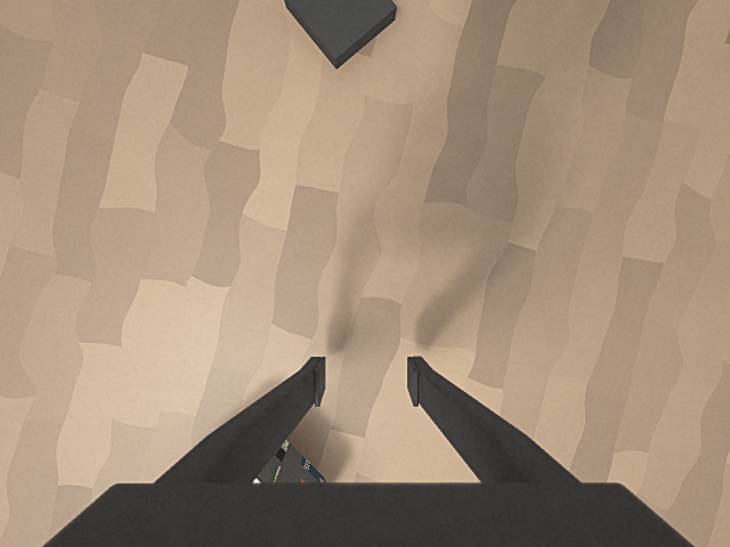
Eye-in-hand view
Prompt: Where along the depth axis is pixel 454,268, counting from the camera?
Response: 18.5 cm

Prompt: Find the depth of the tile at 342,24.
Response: 16.7 cm

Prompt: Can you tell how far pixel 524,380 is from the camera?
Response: 19.0 cm

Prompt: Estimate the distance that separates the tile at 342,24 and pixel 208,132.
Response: 10.2 cm

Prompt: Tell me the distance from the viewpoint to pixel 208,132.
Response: 17.6 cm

